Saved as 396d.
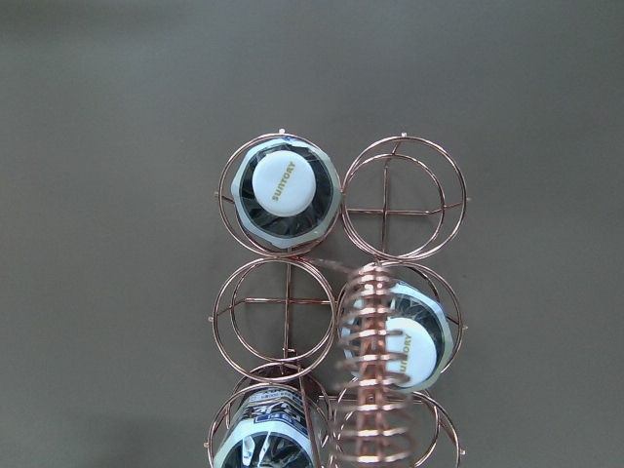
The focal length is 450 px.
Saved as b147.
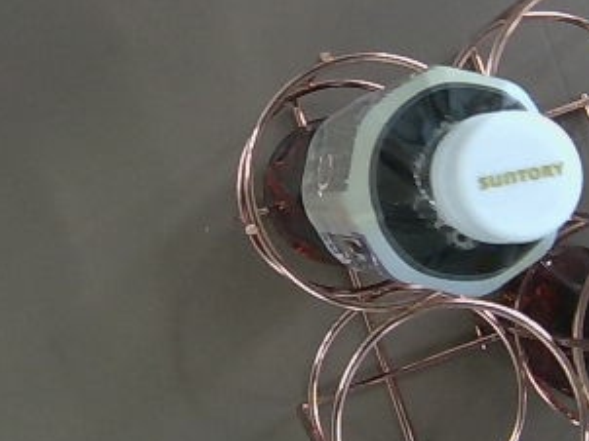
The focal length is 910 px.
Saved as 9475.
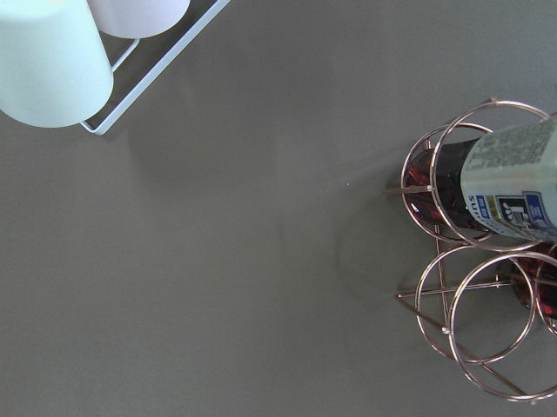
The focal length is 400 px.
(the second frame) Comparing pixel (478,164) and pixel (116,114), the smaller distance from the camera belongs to pixel (478,164).
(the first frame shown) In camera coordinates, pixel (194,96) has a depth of 42.9 centimetres.
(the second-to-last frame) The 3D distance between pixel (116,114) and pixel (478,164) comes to 22.3 centimetres.
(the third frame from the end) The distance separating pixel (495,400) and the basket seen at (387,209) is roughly 20.2 centimetres.
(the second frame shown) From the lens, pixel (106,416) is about 40.5 centimetres away.
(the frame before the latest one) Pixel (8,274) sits 40.1 centimetres from the camera.
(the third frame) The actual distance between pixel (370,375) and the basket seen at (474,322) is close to 10.0 centimetres.
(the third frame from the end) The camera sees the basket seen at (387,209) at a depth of 42.4 centimetres.
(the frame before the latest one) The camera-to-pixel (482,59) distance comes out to 41.9 centimetres.
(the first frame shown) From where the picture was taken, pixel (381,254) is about 41.0 centimetres away.
